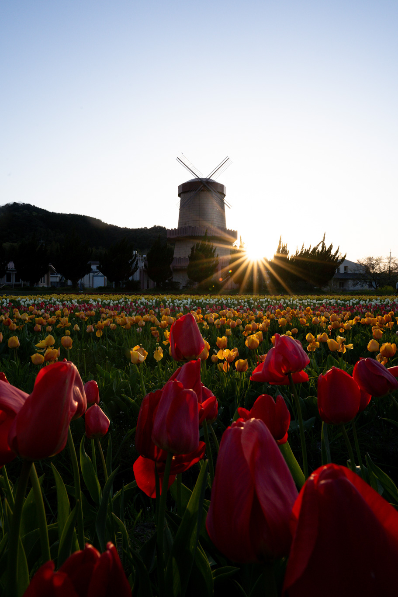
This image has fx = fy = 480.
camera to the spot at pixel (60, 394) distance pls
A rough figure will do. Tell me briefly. 33 cm, roughly.
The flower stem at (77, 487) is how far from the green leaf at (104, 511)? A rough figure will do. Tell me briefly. approx 3 cm
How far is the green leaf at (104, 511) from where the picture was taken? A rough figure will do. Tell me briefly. Depth: 35 cm.
